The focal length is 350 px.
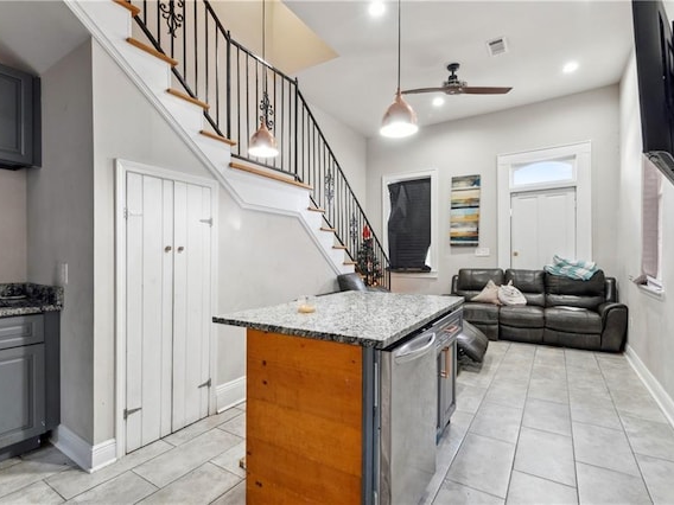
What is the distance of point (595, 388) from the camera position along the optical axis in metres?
3.29

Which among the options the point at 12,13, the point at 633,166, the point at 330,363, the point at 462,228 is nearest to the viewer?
the point at 330,363

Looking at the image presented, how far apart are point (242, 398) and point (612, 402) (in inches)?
122

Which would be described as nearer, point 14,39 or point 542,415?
point 14,39

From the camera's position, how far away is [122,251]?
6.88ft

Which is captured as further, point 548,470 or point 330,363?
point 548,470

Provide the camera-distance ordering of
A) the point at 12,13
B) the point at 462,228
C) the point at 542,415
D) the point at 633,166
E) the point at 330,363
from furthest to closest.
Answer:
the point at 462,228
the point at 633,166
the point at 542,415
the point at 12,13
the point at 330,363

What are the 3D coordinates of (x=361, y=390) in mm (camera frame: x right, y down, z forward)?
(93, 543, 1375)

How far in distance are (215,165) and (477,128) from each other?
16.5 feet

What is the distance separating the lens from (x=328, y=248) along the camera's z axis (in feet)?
13.4

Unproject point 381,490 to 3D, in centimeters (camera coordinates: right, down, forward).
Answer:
(17, 94, 138)

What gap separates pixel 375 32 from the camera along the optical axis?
149 inches

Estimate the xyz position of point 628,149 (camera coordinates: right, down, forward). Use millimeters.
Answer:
(3534, -1250, 4368)

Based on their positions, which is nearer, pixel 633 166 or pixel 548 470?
pixel 548 470

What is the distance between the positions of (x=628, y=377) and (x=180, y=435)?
413 cm

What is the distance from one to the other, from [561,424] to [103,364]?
313 centimetres

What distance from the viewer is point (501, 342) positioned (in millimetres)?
4973

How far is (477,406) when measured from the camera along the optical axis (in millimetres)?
2911

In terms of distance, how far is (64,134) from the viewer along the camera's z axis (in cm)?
216

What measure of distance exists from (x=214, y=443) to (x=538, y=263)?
5.33 m

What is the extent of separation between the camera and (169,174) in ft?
7.72

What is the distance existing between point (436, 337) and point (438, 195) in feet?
16.2

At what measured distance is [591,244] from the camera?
5.27 meters
